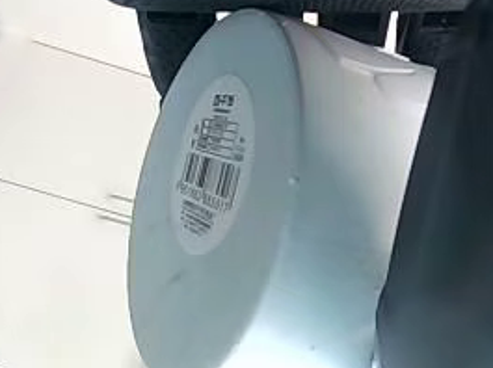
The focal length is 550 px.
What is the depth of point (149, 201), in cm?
11.5
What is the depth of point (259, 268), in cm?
7.8
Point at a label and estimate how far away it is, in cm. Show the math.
Pixel: (214, 164)
Edge pixels: (199, 253), (228, 75)
Size in pixels = sqrt((228 - 199)^2 + (253 - 75)^2) = 180 px
Physical size ≈ 3.1 cm
Depth = focal length * physical size / size in pixels = 550 * 3.1 / 180 = 9.5 cm
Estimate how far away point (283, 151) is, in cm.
7.9
